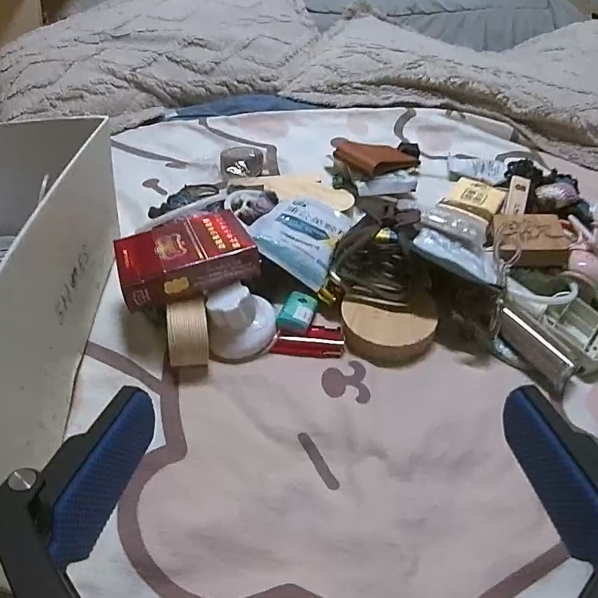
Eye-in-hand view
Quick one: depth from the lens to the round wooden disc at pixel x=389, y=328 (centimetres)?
26.7 cm.
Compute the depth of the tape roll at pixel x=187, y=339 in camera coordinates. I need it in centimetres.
23.6 cm.
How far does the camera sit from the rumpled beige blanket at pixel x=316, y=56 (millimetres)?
654 mm.
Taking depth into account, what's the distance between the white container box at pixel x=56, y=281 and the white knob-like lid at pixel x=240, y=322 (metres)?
0.115 m.
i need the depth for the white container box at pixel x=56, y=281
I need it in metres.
0.198 m.
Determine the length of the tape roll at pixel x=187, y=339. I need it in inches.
1.6 in.
